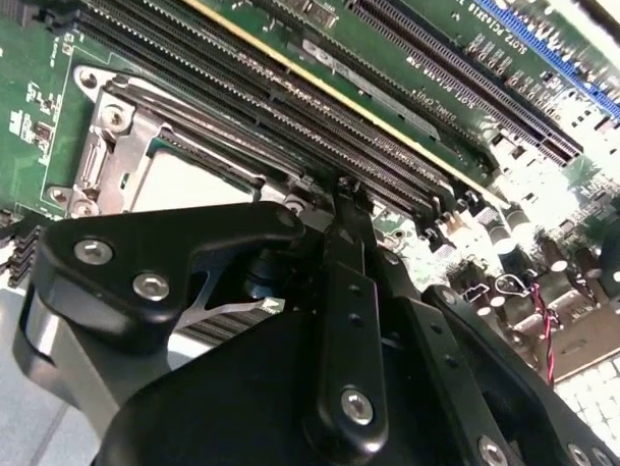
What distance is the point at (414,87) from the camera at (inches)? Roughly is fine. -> 5 inches.
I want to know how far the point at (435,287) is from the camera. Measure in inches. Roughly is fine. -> 5 inches.
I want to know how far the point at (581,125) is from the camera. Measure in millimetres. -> 133 millimetres.
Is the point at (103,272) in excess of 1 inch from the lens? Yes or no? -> Yes.
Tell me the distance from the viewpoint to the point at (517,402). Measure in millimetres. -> 90 millimetres.
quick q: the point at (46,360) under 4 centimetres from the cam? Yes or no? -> No.
